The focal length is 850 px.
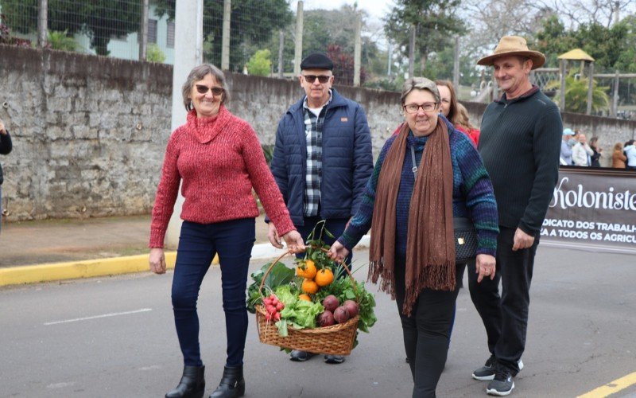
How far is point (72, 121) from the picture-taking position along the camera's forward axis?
41.2ft

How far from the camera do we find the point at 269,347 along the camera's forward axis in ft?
20.6

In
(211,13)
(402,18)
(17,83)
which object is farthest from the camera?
(402,18)

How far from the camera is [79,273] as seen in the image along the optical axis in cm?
922

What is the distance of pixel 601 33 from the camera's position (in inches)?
1404

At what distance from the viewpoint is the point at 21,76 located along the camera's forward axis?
1192 centimetres

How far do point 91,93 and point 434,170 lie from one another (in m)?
9.48

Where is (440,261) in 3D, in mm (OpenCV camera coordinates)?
(602, 308, 4176)

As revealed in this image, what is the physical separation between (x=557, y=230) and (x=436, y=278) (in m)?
4.79

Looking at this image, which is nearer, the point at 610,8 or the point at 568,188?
the point at 568,188

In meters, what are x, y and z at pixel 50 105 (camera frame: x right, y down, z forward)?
(-3.88, -1.36, 12.29)

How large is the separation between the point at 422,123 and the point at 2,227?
8.71 m

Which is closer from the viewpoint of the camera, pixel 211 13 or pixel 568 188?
pixel 568 188

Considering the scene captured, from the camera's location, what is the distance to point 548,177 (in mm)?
4984

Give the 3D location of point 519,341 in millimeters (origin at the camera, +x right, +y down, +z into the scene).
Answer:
(1254, 883, 5270)

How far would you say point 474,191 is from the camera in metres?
4.31

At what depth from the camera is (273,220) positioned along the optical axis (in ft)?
16.4

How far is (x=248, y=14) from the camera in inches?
575

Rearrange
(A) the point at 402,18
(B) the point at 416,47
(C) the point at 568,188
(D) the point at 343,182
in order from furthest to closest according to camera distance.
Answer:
(A) the point at 402,18 > (B) the point at 416,47 > (C) the point at 568,188 > (D) the point at 343,182

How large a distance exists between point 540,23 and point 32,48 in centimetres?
3942

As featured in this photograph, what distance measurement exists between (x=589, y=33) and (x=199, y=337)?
32624 mm

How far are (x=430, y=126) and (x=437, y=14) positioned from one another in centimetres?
2502

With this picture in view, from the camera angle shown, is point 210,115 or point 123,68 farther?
point 123,68
